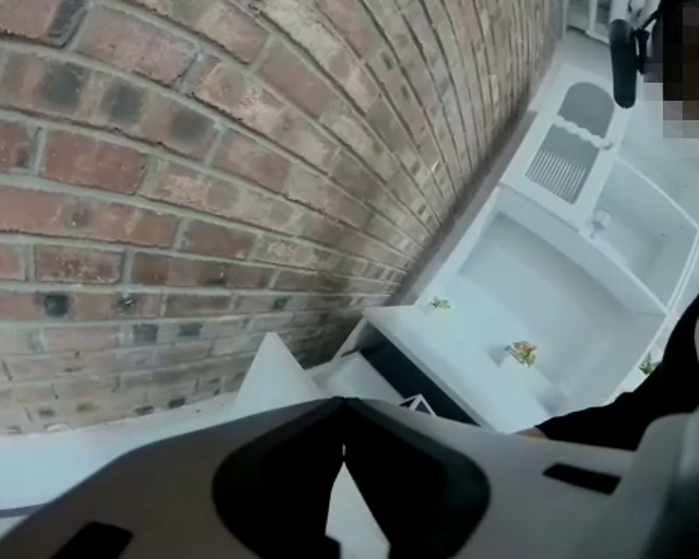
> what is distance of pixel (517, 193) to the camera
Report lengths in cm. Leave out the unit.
61.7
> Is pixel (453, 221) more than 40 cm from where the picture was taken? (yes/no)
yes
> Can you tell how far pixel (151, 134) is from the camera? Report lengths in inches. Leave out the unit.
6.3
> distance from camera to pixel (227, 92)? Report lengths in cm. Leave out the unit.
18.8
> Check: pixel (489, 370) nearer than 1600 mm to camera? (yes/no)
yes
